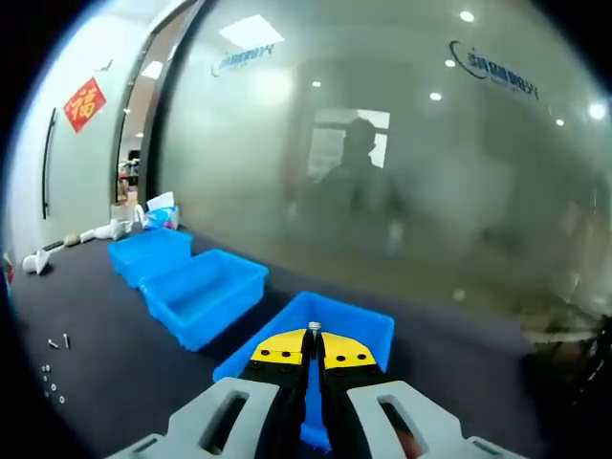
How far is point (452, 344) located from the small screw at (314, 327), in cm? 26.5 cm
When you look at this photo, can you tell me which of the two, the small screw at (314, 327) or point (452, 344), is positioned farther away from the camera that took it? Point (452, 344)
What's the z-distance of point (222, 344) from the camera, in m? 0.197 m
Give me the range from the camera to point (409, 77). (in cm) 26.2 cm
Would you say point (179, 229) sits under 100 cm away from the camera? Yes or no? Yes
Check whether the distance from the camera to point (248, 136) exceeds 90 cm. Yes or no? No
